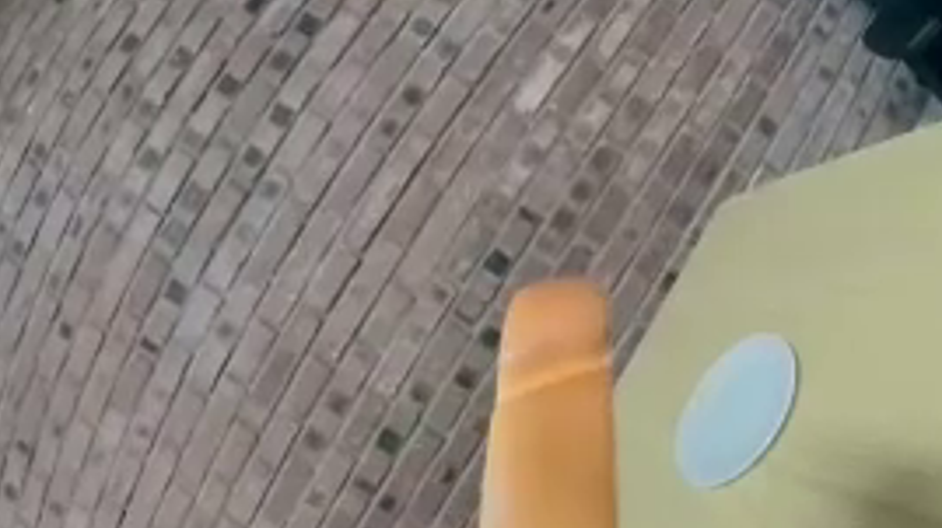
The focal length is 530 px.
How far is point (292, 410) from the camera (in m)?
0.93
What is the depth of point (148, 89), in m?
0.81
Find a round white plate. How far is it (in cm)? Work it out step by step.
Position in the image: (733, 410)
Edge pixels: (697, 489), (774, 335)
Span in the image = √((774 - 697)² + (489 - 335)²) = 172 px
True span ≈ 16.1 cm
Distance = focal length · true span / span in the image = 530 · 16.1 / 172 = 49.6 cm
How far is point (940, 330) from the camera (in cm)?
30.8
